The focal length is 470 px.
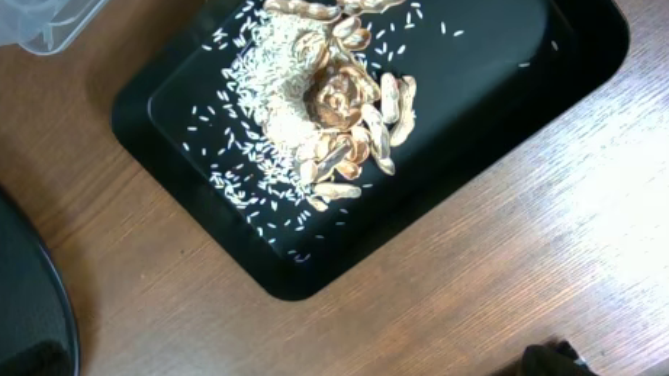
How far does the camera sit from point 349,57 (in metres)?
0.307

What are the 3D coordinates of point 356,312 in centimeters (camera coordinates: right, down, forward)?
(1.7, 10.0, 38.0)

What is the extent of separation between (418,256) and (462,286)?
0.043 metres

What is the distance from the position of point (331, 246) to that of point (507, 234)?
5.06 inches

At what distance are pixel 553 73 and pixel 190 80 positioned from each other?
0.239 metres

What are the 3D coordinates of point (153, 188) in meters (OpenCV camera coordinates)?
(-0.138, 0.000, 0.347)

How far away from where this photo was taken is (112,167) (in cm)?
34.2

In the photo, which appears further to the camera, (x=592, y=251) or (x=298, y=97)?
(x=592, y=251)

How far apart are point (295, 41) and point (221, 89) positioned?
2.37 inches

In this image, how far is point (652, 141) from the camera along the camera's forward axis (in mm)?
334

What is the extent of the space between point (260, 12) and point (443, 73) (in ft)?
0.411

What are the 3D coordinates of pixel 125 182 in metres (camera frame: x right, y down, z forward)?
(-0.159, -0.005, 0.345)

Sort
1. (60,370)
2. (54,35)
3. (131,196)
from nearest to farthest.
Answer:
(60,370) → (54,35) → (131,196)

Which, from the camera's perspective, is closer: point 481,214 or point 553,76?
point 553,76

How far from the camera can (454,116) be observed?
0.325 metres

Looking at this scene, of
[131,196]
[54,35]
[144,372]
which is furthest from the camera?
[144,372]

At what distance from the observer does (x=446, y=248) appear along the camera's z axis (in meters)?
0.361

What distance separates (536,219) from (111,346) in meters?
0.362

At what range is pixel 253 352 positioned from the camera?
0.394 m

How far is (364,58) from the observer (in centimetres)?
31.0

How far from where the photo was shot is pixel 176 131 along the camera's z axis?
0.328 meters

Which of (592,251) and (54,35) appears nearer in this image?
(54,35)

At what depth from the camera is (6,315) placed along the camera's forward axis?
38.2cm
